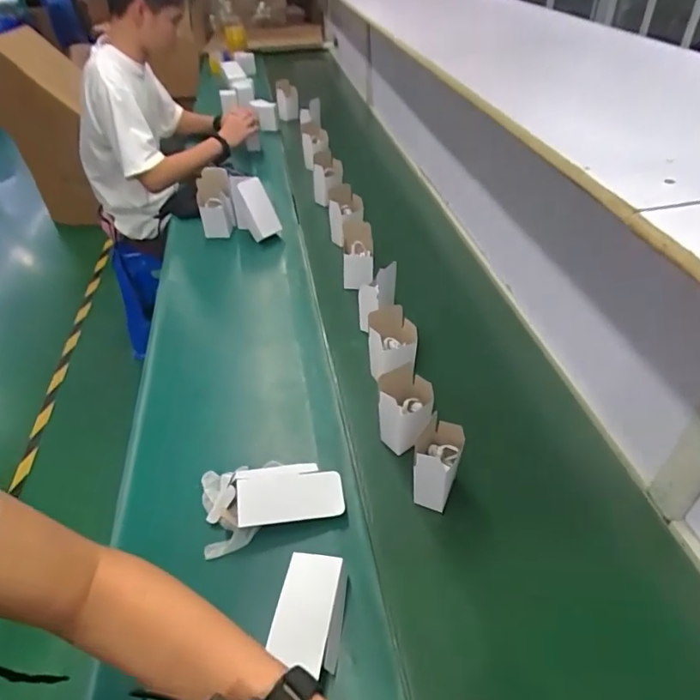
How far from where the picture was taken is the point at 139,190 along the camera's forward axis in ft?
5.433

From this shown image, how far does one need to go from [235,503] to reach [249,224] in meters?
0.845

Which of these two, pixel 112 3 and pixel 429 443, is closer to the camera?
pixel 429 443

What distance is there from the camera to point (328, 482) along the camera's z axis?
71.3 centimetres

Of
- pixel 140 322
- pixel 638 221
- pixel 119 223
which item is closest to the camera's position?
pixel 638 221

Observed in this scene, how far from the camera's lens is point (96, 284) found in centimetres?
260.9

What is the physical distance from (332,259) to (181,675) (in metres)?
1.115

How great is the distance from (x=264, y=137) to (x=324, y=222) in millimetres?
764

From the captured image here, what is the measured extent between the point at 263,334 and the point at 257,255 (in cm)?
32.4

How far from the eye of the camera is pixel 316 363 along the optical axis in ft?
3.168

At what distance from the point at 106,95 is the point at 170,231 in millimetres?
433

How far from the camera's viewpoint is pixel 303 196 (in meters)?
1.534

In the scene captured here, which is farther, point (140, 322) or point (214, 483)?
point (140, 322)

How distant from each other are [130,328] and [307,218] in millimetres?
1006

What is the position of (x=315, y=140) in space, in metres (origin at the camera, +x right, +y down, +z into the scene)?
(-0.114, -0.691, 1.662)

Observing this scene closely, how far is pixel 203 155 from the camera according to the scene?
65.15 inches

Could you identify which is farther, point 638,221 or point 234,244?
point 234,244

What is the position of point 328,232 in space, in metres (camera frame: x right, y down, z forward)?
(-0.056, -0.313, 1.347)

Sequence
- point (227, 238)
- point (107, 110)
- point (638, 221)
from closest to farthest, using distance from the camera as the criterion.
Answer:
point (638, 221), point (227, 238), point (107, 110)

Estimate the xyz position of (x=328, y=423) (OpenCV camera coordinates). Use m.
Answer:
(-0.035, 0.121, 0.836)

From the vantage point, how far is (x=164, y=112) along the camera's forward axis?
1.995 m

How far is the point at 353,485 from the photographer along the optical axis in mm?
733

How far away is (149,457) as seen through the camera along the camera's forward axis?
1145 mm
